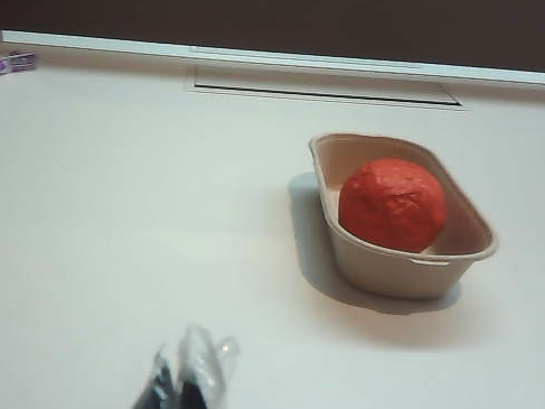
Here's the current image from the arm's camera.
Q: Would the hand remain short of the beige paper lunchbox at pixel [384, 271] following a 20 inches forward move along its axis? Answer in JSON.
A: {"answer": false}
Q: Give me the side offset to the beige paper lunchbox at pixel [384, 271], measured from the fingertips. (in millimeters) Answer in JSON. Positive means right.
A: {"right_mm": 112}
